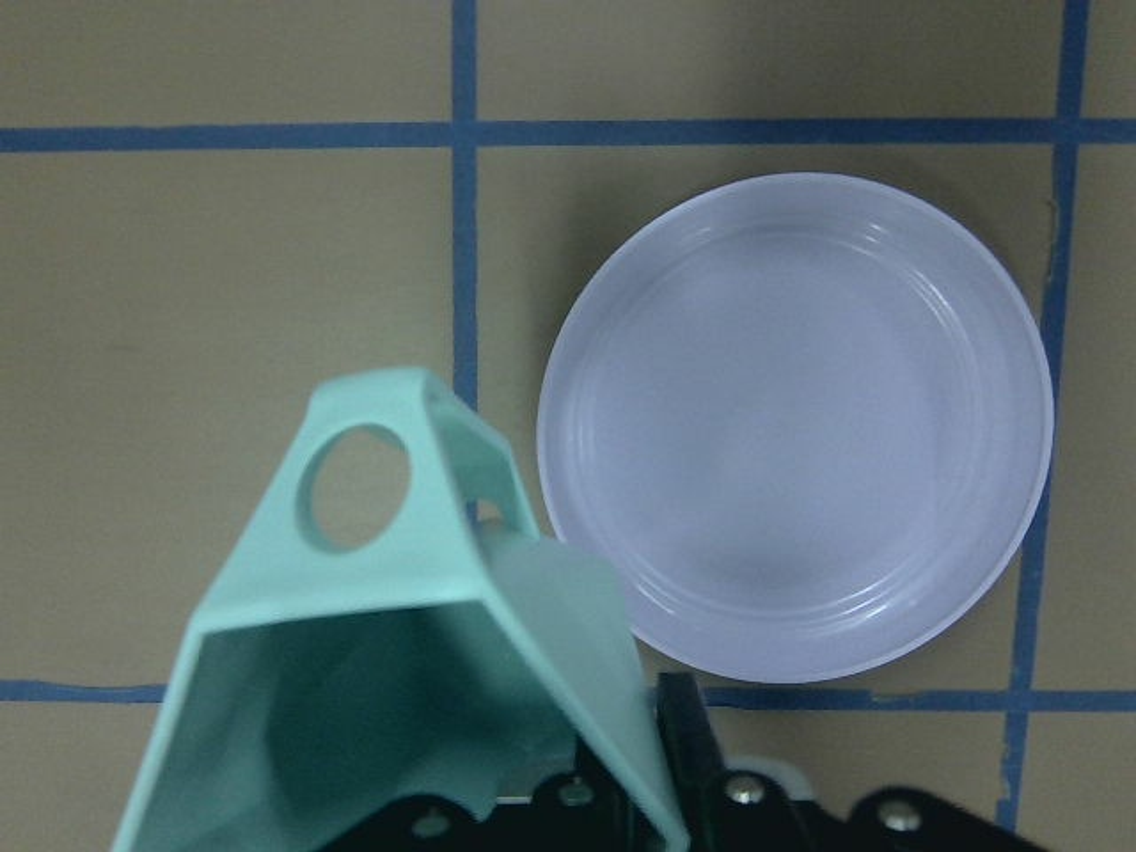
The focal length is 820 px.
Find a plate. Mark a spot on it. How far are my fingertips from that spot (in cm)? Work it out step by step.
Where the fingertips would meet: at (636, 724), depth ≈ 16.0 cm
Plate: at (794, 425), depth ≈ 33.8 cm
Ahead = object depth − fingertip depth = 33.8 − 16.0 = 17.8 cm
Right of the fingertips ≈ 7.9 cm
Down from the fingertips ≈ -5.9 cm
Straight-line distance = √(ahead² + right² + down²) = √(17.8² + 7.9² + (-5.9)²) = 20.3 cm
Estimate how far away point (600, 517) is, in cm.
33.7
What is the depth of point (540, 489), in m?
0.346
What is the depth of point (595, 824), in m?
0.107
